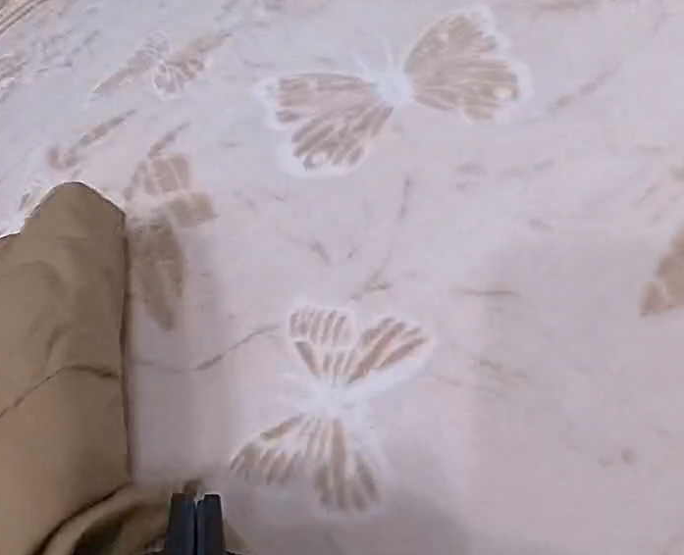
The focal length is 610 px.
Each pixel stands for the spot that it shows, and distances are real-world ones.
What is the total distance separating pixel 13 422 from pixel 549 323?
145 mm

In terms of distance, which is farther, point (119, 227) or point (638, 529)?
point (119, 227)

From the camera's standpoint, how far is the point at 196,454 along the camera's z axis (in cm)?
16.5

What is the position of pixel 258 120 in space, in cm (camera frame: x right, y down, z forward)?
(-3.7, -7.4, 27.7)

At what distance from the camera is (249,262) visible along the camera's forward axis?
0.212 meters

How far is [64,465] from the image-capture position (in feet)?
0.418

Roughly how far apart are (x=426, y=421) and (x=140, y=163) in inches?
8.31

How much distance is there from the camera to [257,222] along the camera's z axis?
22.6 centimetres

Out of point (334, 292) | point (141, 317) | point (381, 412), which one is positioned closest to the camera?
point (381, 412)

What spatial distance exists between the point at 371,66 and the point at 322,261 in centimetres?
12.3

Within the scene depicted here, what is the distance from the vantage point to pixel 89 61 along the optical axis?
45.6 centimetres

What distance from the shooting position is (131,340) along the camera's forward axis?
20.6 cm

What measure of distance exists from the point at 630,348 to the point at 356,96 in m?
0.166

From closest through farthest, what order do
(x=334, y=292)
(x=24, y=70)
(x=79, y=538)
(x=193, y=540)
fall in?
(x=193, y=540) → (x=79, y=538) → (x=334, y=292) → (x=24, y=70)

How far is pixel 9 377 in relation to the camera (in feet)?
0.484

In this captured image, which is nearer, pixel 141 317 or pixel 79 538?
pixel 79 538

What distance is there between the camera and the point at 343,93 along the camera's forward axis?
10.46 inches

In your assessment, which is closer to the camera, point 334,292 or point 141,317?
point 334,292

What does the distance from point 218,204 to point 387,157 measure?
2.81 inches

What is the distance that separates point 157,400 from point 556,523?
126 mm

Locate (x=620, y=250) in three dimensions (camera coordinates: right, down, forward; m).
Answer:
(0.082, -0.010, 0.163)

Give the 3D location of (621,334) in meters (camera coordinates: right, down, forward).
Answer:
(0.074, 0.013, 0.147)

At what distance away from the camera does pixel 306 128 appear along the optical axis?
257 mm
